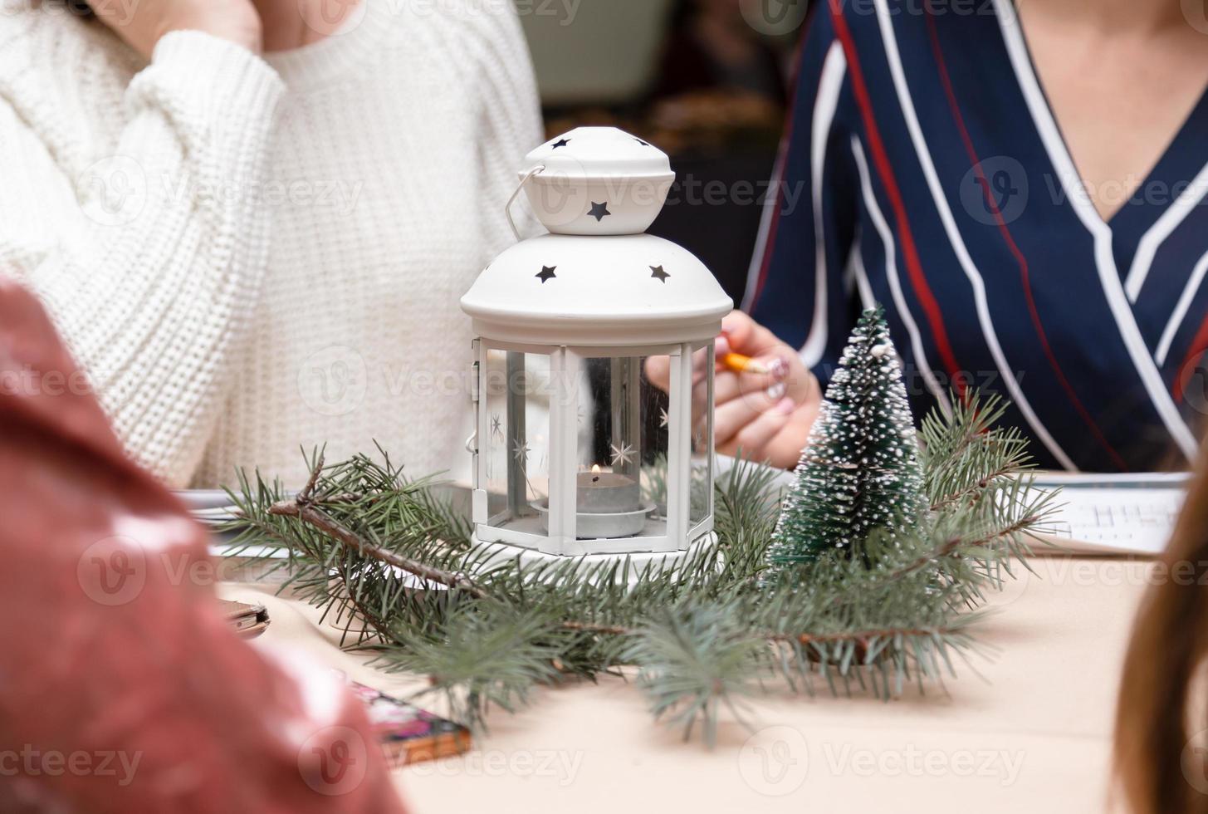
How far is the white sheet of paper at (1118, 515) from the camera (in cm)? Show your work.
Edges: (1034, 483), (1187, 483)
Actual span ≈ 7.7 cm
Span in the image = 1187 - 1034 = 153 px
Focal length ≈ 2680 px
Depth = focal length × actual span / span in the image = 2680 × 7.7 / 153 = 134.9 cm
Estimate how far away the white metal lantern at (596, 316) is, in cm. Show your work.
Edges: (596, 126), (596, 556)
Actual span ≈ 19.2 cm
Span in the image = 556 - 126 = 430 px
Depth = focal length × actual span / span in the image = 2680 × 19.2 / 430 = 119.7 cm
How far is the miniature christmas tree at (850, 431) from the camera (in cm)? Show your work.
Edges: (877, 307), (773, 575)
Actual span ≈ 12.6 cm
Span in the image = √((877 - 773)² + (575 - 307)²) = 287 px
Depth = focal length × actual span / span in the image = 2680 × 12.6 / 287 = 117.7 cm
